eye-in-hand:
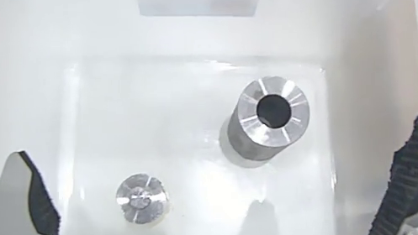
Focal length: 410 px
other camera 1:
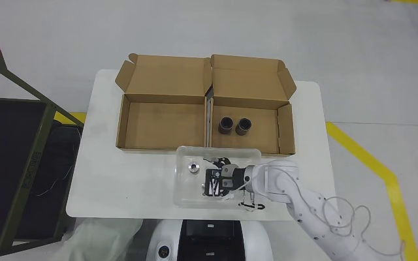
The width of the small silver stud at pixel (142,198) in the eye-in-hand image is 2.2cm.
